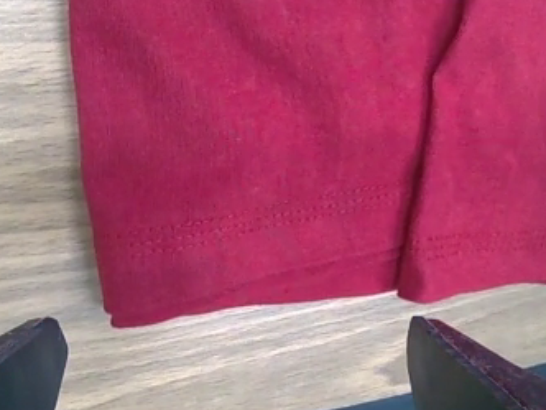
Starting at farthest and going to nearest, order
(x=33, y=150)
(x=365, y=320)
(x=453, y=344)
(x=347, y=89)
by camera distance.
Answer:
(x=365, y=320) > (x=347, y=89) > (x=33, y=150) > (x=453, y=344)

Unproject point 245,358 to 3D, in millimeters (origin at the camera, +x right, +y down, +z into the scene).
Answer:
(-10, 57, 237)

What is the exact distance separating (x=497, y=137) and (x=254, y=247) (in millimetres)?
99

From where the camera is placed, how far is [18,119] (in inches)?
7.12

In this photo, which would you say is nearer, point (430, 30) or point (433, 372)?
point (433, 372)

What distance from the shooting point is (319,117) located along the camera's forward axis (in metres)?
0.21

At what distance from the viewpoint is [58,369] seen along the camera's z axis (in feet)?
0.49

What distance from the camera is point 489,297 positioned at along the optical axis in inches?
10.86

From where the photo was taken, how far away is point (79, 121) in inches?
7.25

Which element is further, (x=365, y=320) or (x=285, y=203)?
(x=365, y=320)

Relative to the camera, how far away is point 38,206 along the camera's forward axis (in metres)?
0.19

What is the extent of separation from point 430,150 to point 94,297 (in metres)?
0.12

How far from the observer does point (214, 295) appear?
21.2 centimetres

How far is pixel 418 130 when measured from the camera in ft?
0.75

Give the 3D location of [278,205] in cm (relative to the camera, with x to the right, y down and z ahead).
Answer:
(0.2, 0.0, 21.6)

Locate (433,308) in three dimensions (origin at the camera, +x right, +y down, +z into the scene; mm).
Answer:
(66, 43, 265)

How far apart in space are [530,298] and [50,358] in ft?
0.72

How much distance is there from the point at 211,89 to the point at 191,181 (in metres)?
0.03

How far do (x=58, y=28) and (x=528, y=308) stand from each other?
226 millimetres

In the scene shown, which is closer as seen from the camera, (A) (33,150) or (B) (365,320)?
(A) (33,150)

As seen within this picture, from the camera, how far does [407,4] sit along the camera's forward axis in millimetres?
213

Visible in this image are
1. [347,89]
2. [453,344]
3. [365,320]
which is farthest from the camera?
[365,320]
